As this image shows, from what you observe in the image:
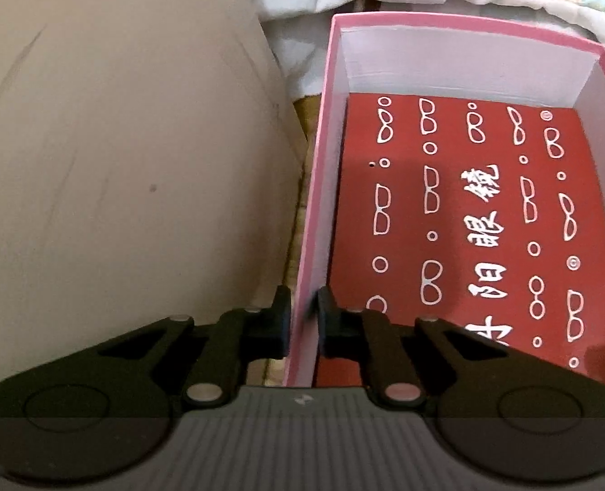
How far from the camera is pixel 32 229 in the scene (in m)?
0.064

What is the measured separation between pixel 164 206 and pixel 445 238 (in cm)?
14.1

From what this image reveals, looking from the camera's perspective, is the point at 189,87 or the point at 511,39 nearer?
the point at 189,87

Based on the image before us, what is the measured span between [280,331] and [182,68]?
102 millimetres

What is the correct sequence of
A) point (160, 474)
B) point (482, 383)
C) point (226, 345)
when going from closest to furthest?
point (160, 474) → point (482, 383) → point (226, 345)

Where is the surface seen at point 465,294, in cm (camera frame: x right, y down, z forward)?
(8.6, 2.7, 16.4)

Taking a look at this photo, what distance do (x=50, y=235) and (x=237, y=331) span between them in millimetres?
57

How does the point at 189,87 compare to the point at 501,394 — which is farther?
the point at 189,87

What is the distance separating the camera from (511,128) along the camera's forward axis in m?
0.189

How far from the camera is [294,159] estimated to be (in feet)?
0.862

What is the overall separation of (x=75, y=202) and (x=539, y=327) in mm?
216

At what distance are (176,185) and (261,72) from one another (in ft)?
0.354

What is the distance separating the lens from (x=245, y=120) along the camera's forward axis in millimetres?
175

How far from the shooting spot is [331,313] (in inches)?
4.35

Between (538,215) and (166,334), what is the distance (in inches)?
7.95

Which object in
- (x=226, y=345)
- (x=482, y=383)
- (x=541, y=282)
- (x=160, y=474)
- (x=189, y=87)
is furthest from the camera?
(x=541, y=282)

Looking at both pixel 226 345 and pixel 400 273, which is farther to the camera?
pixel 400 273

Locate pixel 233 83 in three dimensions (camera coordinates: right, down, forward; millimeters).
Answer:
(-35, -81, 156)

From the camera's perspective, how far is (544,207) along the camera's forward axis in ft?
0.556

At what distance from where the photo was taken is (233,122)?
162 millimetres

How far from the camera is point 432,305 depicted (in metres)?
0.166

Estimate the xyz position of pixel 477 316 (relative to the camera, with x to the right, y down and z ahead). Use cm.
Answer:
(9.2, 3.9, 16.1)

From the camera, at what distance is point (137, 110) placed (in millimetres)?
95
